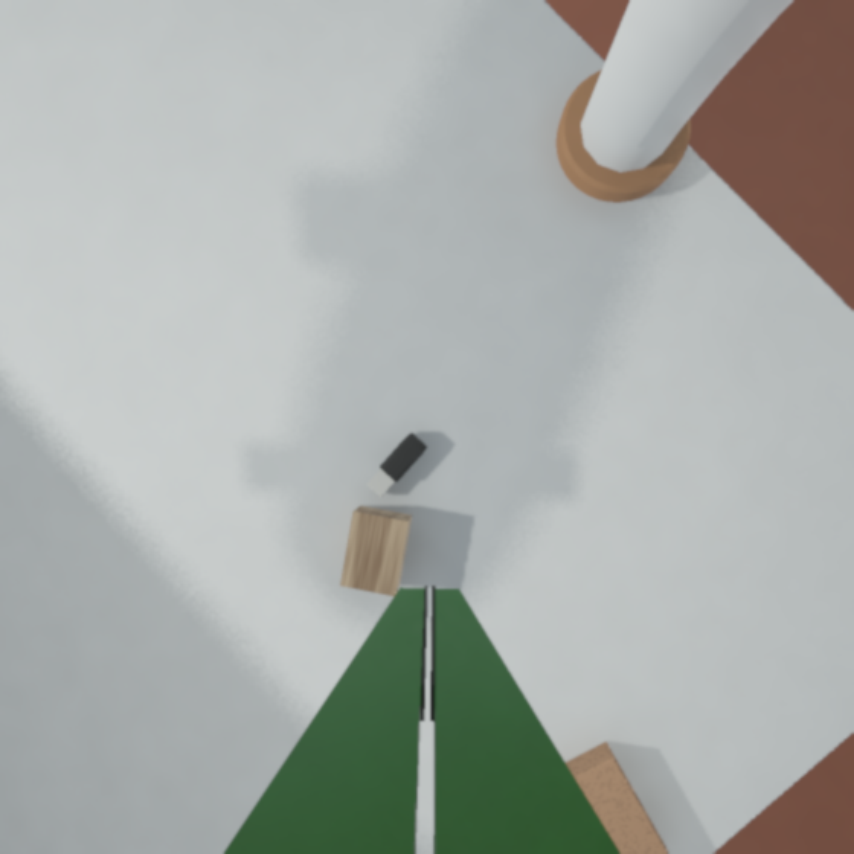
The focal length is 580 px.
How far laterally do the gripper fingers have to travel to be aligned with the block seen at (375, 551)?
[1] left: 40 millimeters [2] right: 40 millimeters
[1]
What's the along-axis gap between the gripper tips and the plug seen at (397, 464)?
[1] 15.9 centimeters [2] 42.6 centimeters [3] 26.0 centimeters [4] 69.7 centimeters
[3]
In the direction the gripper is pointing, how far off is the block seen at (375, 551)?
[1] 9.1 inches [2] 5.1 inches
[1]
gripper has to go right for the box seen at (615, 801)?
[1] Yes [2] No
[1]
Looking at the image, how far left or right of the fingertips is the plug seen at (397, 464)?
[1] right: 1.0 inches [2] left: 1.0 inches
[2]
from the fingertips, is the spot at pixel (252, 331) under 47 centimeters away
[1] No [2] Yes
[2]
